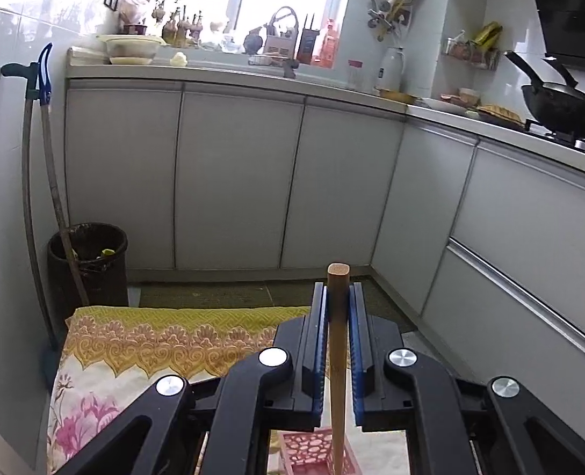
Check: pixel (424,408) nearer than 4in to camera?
Yes.

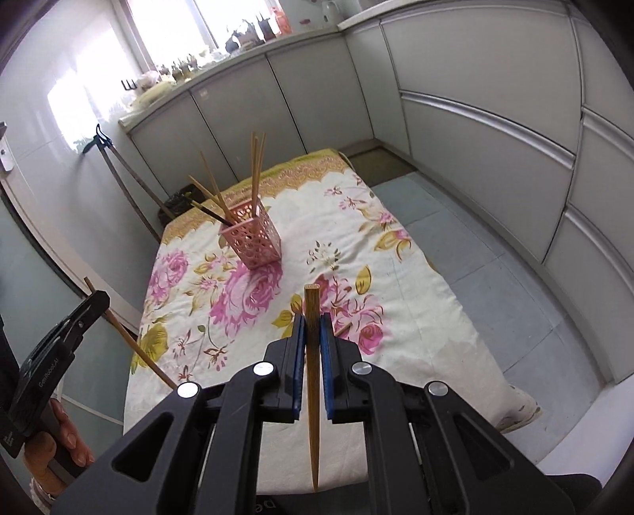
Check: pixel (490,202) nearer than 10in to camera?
No.

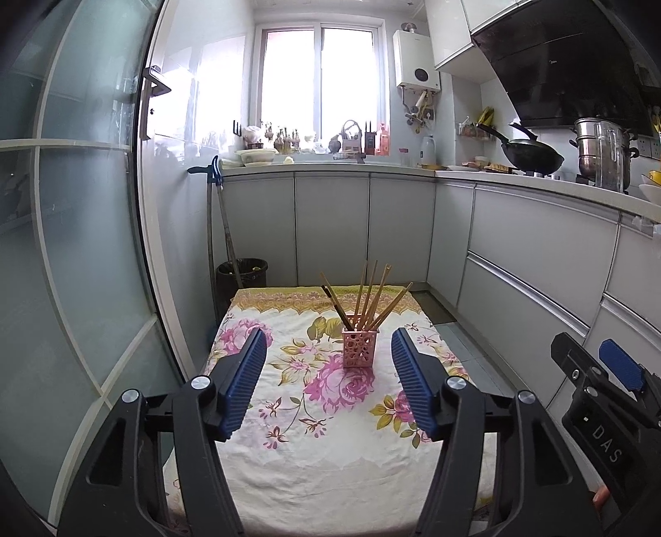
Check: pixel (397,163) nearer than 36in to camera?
No.

